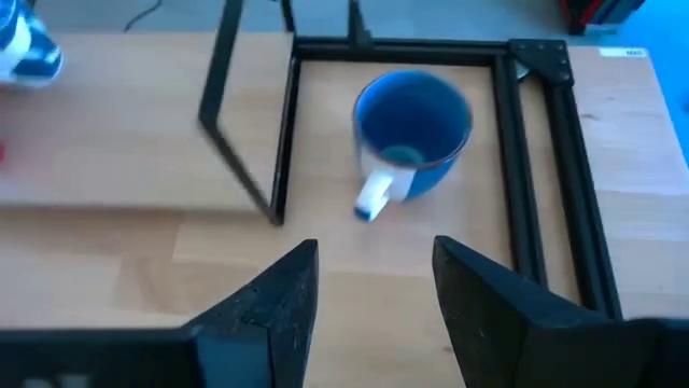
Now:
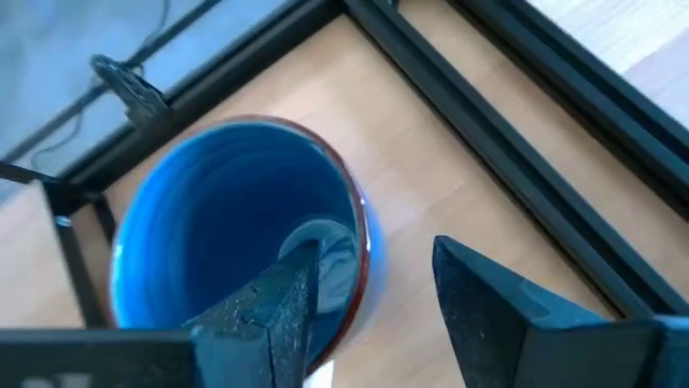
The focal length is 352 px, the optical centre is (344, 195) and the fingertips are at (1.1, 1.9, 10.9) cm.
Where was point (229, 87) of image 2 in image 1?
[407, 59]
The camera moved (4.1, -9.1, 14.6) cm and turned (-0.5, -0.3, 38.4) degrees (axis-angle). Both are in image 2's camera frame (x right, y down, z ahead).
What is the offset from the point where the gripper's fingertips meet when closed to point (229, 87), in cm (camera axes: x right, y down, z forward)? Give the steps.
In image 1: (407, 59)
Lens distortion: small
Corrected for the turn = (407, 59) rotated by (0.5, 0.3, -38.4) degrees = (309, 45)
Parallax in x = 309 - 229 = 80 px
Pixels from centre = 309 - 344 = -35 px
Depth = (focal length * move right - pixels from centre * move ahead) / parallax = (352 * 4.1 - (-35) * 14.6) / 80 = (1443.2 - (-511)) / 80 = 1954.2 / 80 = 24.4 cm
Right of the camera = (x - centre x) * depth / focal length = (229 - 344) * 24.4 / 352 = -8.0 cm
Down from the camera = (y - centre y) * depth / focal length = (87 - 195) * 24.4 / 352 = -7.5 cm
Offset = (right, down, depth) - fingertips = (-8.0, -7.5, 24.4) - (1.1, 1.9, 10.9) = (-9.1, -9.4, 13.5) cm
Would the fingertips close on that exact spot? no
